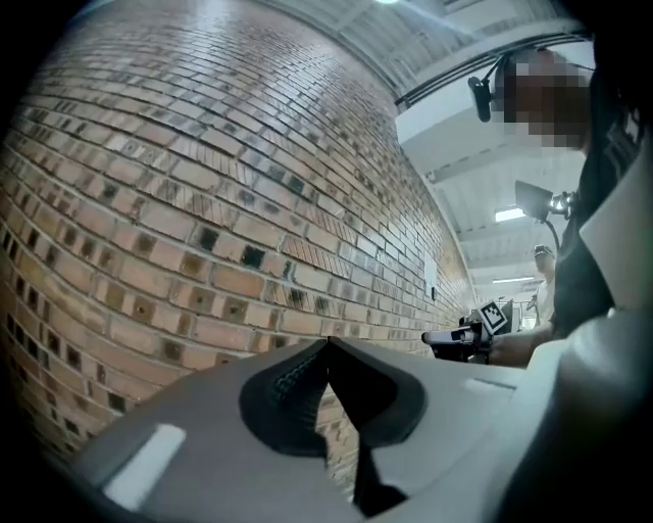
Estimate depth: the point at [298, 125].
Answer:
17.8 inches.
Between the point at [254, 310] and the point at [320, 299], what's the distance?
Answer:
7.0 inches.
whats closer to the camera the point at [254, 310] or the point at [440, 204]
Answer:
The point at [254, 310].
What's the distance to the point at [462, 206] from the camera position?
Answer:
72.2 inches.
